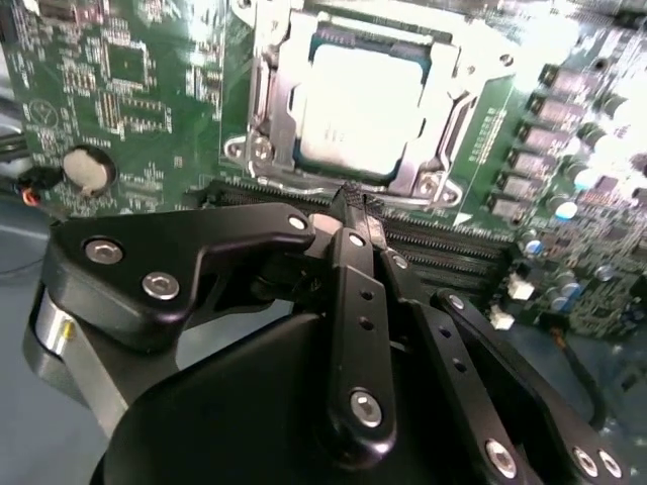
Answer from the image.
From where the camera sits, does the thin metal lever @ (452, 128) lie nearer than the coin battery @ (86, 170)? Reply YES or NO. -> YES
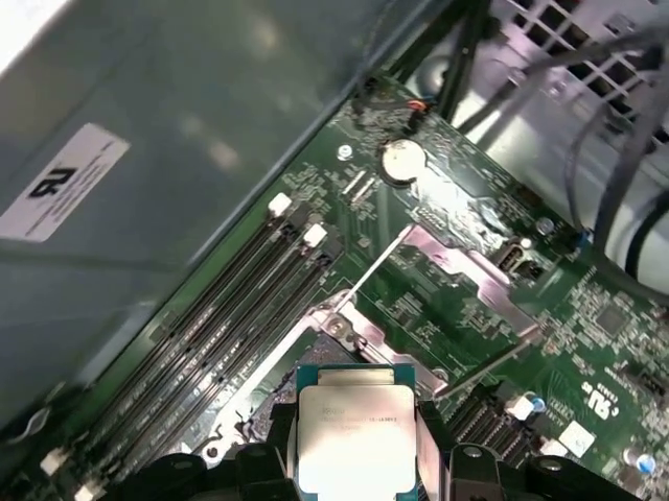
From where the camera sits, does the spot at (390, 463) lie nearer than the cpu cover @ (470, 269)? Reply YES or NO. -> YES
